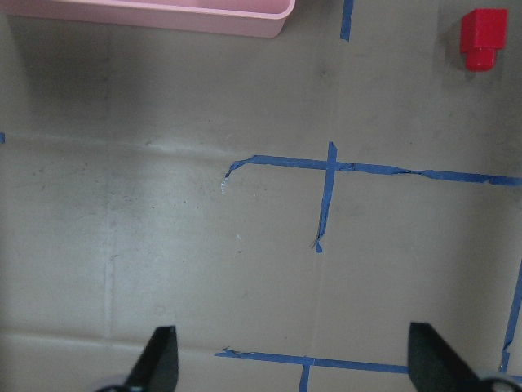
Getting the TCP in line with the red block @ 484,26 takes 20.8 centimeters to the right and 20.1 centimeters up.
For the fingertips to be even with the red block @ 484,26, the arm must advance 23.8 centimeters.
